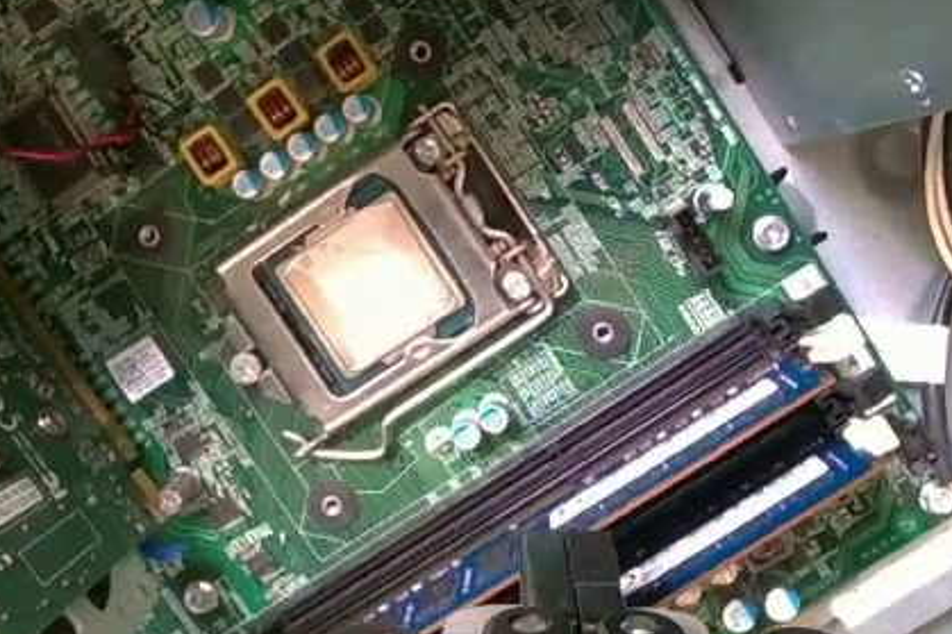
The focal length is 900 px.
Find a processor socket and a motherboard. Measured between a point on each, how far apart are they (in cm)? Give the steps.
Processor socket: at (403, 278), depth ≈ 19.9 cm
Motherboard: at (316, 239), depth ≈ 20.0 cm
Difference across the image ≈ 2.1 cm
Depth difference = 20.0 - 19.9 = 0.1 cm
Straight-line distance = √(difference across the image² + depth difference²) = √(2.1² + 0.1²) = 2.1 cm
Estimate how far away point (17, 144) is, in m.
0.20
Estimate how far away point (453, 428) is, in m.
0.20
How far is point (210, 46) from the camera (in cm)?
20.2
